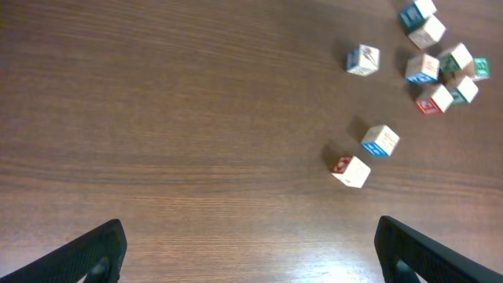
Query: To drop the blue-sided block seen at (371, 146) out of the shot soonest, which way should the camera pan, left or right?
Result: left
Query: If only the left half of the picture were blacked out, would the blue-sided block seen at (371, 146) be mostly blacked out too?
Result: no
